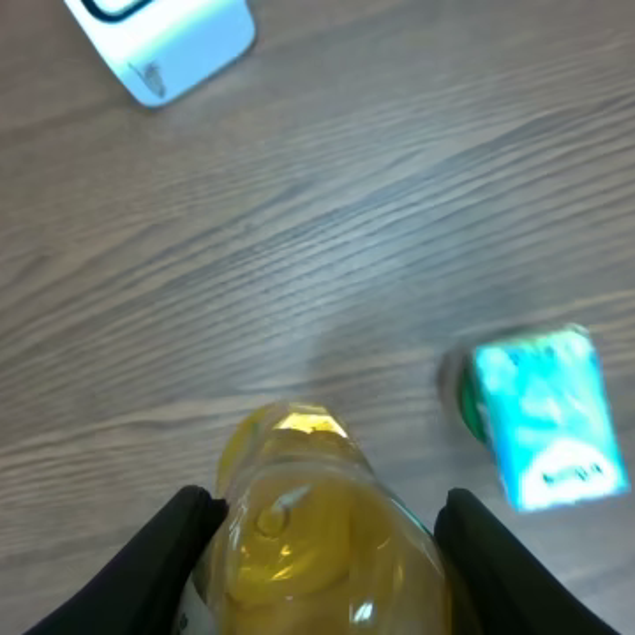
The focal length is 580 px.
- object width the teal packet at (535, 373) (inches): 2.2
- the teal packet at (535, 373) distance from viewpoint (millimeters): 255
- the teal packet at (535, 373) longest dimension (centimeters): 7.7
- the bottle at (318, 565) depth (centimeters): 7.5
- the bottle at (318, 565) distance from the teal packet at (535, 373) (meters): 0.203
